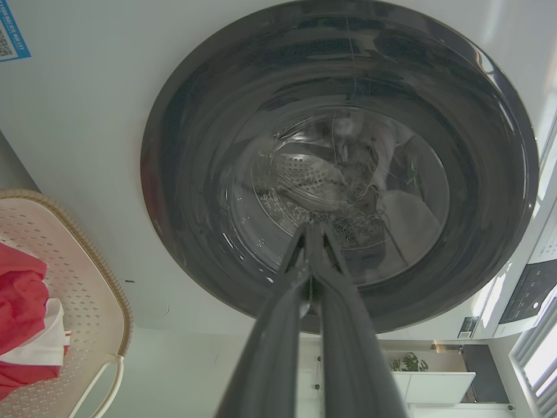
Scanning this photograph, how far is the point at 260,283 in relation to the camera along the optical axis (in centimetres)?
48.8

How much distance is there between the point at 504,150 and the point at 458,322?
354mm

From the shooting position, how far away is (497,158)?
0.280 metres

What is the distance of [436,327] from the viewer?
48.1 centimetres

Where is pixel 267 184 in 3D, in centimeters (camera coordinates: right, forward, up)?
(-1.5, 42.2, 3.5)

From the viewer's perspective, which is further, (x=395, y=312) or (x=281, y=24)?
(x=395, y=312)

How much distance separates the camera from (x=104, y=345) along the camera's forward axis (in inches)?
17.82

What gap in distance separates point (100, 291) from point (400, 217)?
1.505 ft

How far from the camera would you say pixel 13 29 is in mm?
341

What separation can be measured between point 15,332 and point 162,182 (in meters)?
0.264

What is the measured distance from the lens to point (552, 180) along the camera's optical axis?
316mm

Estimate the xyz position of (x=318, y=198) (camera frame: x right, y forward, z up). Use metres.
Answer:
(0.062, 0.426, 0.015)

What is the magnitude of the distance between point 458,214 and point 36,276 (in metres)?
0.571

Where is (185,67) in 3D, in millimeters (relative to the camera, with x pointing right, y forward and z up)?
(-94, 304, 145)

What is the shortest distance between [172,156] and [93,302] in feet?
0.902

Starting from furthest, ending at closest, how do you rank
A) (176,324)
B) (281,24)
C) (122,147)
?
1. (176,324)
2. (122,147)
3. (281,24)

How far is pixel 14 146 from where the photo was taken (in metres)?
0.430

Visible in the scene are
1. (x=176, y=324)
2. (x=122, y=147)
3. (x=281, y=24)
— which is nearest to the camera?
(x=281, y=24)

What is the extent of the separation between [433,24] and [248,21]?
17.3 cm

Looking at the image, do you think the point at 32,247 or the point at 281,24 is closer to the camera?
the point at 281,24

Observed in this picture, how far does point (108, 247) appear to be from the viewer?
50.5cm

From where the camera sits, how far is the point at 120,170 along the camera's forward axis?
16.26 inches

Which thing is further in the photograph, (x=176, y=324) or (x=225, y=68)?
(x=176, y=324)
